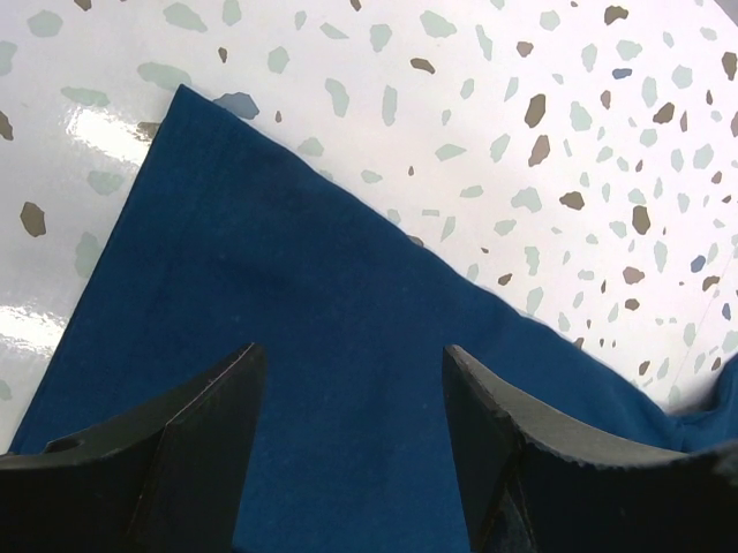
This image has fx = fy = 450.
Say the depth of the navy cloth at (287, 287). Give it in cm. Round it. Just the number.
22

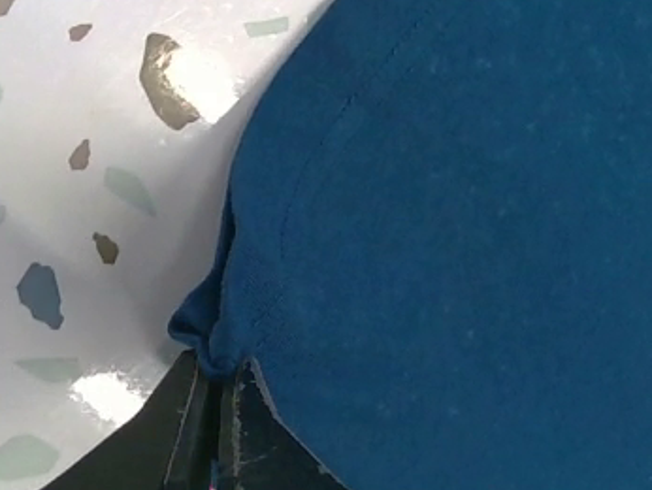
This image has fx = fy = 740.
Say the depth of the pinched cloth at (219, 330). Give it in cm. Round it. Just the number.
18

